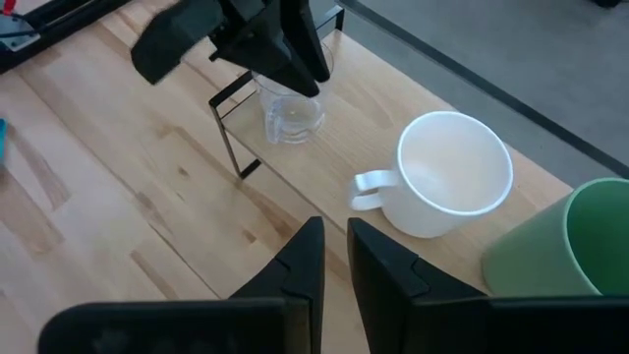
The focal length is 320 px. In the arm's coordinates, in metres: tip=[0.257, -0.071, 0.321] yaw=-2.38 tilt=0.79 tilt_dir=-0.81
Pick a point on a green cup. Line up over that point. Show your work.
Green cup: at (560, 245)
Where the gripper would land: (320, 300)
Error right in the picture ≈ 0.131 m
Error up in the picture ≈ 0.012 m
Picture right, in the arm's axes = (cos(yaw), sin(yaw)) = (cos(-2.38), sin(-2.38)) = (-0.724, -0.690)
Picture up, in the arm's axes = (-sin(yaw), cos(yaw)) = (0.690, -0.724)
Move = error right × picture right + error up × picture up = 0.131 × (-0.724, -0.690) + 0.012 × (0.690, -0.724) = (-0.087, -0.099) m
Target = tip + move = (0.257, -0.071) + (-0.087, -0.099) = (0.170, -0.170) m
Length of the move = √((-0.087)² + (-0.099)²) = 0.132 m
Lined up to begin with (within 0.02 m)? 0.132 ≥ 0.02, so no
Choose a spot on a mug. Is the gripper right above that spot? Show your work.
Mug: at (452, 177)
Where the gripper would land: (320, 300)
Error right in the picture ≈ 0.109 m
Error up in the picture ≈ 0.087 m
Picture right, in the arm's axes = (cos(yaw), sin(yaw)) = (cos(-2.38), sin(-2.38)) = (-0.724, -0.690)
Picture up, in the arm's axes = (-sin(yaw), cos(yaw)) = (0.690, -0.724)
Move = error right × picture right + error up × picture up = 0.109 × (-0.724, -0.690) + 0.087 × (0.690, -0.724) = (-0.019, -0.138) m
Target = tip + move = (0.257, -0.071) + (-0.019, -0.138) = (0.238, -0.209) m
Length of the move = √((-0.019)² + (-0.138)²) = 0.139 m
Lined up (within 0.02 m)? 0.139 ≥ 0.02, so no
